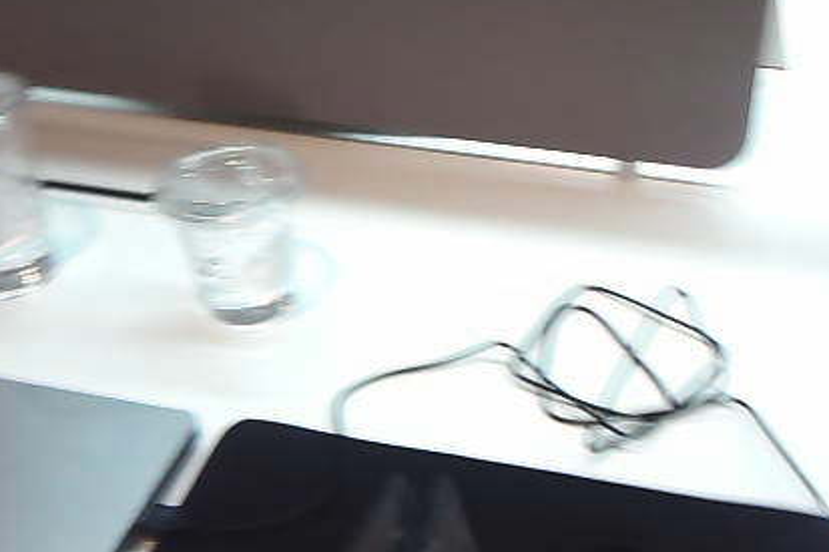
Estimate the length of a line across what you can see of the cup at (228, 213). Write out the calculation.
Actual size ≈ 11.9 cm
Opposite edges: (228, 147), (228, 322)
Apparent size = 322 - 147 = 175 px
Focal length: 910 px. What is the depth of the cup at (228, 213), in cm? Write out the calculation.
Depth = focal length · actual size / apparent size = 910 · 11.9 / 175 = 61.9 cm
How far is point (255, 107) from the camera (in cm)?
85.6
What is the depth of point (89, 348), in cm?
61.3
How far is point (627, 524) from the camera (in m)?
0.50
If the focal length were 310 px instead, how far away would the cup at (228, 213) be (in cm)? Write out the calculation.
Depth = focal length · actual size / apparent size = 310 · 11.9 / 175 = 21.1 cm
